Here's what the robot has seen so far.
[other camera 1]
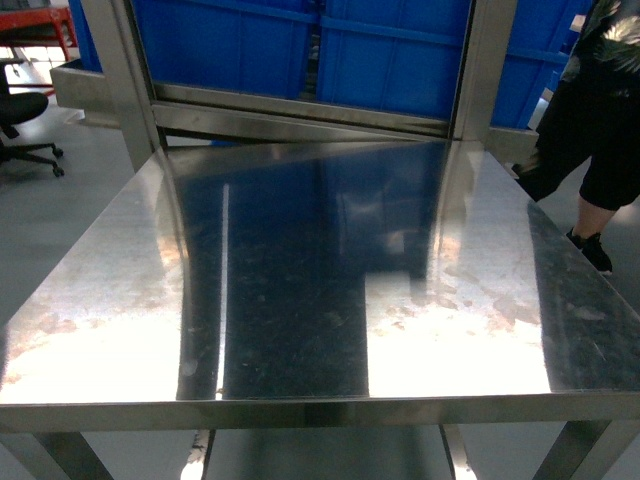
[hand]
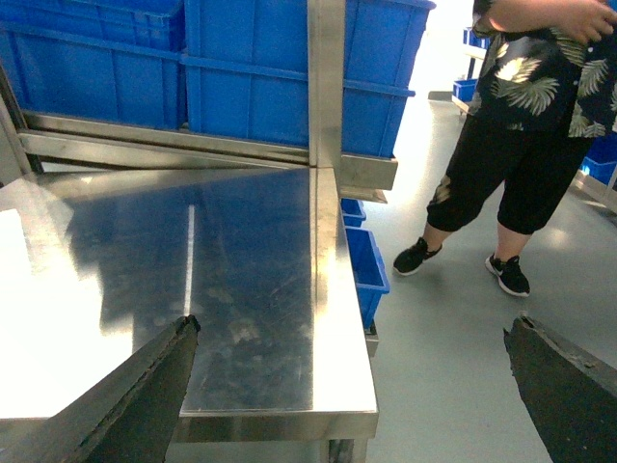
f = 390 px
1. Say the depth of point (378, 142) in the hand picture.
86.0 cm.
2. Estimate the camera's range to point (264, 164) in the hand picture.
82.8 cm.
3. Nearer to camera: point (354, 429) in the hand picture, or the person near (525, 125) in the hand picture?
Point (354, 429) in the hand picture.
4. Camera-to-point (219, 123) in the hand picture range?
83.4 cm.
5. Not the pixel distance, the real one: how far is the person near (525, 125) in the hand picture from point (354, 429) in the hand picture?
128.5 cm.
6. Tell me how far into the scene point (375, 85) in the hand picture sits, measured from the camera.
79.3 cm.
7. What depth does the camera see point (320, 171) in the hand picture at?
78.5 cm.
